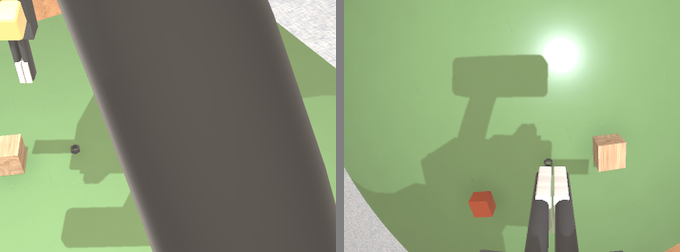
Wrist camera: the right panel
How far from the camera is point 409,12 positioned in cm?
30.6

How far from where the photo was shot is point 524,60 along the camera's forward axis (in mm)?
301

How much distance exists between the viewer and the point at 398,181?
1.336 ft

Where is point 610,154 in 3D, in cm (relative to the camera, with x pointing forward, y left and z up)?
(28.0, -13.3, -4.2)

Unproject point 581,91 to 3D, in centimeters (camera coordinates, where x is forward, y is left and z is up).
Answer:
(30.1, -9.9, 4.9)

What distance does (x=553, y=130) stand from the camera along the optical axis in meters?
0.324

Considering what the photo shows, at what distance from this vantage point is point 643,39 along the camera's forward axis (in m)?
0.262

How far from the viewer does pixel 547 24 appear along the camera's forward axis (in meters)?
0.281

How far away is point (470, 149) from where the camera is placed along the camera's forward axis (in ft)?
1.166

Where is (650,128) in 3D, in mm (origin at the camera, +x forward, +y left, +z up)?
(299, -216, -7)

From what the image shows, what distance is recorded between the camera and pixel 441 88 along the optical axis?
0.334m

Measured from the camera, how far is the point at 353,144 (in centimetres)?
40.7
